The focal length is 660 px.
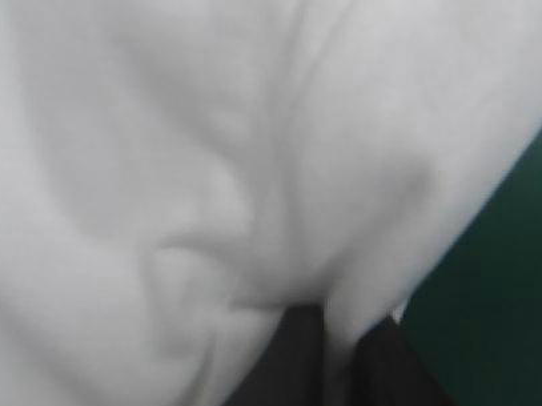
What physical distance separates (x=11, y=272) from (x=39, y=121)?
29 mm

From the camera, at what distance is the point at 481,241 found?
0.380 ft

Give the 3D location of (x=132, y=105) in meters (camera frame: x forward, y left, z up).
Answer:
(0.121, 0.025, 0.018)

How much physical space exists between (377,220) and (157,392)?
0.188 feet

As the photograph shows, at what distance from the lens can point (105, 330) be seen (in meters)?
0.132

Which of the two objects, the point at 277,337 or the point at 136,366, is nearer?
the point at 277,337

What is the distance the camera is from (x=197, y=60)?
4.53 inches

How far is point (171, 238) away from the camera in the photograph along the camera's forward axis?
128 mm

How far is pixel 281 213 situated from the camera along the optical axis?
0.120 m

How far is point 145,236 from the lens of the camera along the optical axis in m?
0.129

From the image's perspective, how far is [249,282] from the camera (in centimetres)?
12.6

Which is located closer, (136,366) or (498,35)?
(498,35)

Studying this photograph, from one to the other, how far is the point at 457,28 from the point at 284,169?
1.50 inches

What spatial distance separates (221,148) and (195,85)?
0.012 metres

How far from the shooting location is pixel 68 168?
12.7 cm

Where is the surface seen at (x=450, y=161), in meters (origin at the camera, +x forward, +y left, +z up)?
(0.111, -0.031, 0.007)

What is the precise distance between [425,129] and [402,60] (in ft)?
0.040

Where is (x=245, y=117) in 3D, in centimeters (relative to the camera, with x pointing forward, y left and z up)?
(11.7, 0.4, 1.5)

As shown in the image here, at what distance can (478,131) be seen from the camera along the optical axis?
10.9 cm

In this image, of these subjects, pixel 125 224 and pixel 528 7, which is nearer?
pixel 528 7

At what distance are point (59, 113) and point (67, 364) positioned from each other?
49 millimetres
